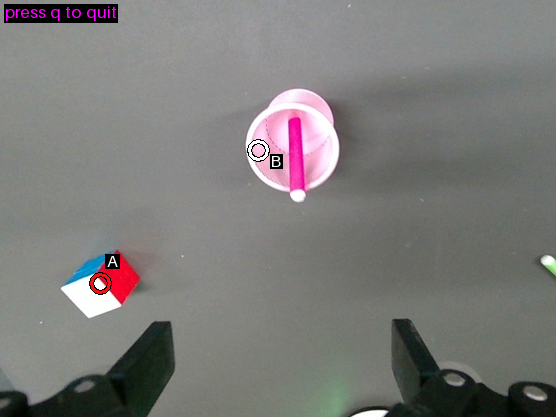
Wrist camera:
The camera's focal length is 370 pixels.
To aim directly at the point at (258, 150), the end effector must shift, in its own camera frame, up.
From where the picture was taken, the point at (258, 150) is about 15.5 inches away.
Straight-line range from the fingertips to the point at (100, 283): 17.1 inches.
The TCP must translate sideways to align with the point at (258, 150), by 1.6 inches to the left.
